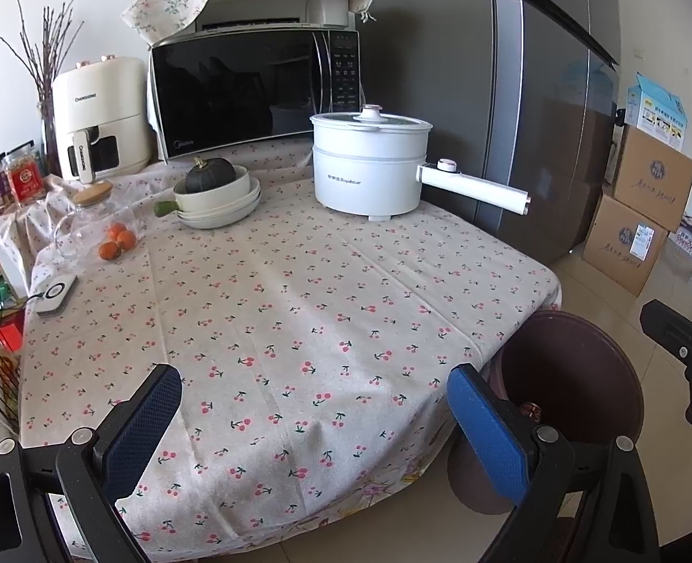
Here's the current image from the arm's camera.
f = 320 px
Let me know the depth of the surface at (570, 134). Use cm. 65.8 centimetres
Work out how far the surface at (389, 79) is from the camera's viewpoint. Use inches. 30.9 inches
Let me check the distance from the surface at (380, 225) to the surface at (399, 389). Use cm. 35.3 centimetres
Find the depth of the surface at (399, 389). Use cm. 28.0 centimetres
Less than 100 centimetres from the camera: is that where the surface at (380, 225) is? yes
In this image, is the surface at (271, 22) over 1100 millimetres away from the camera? no
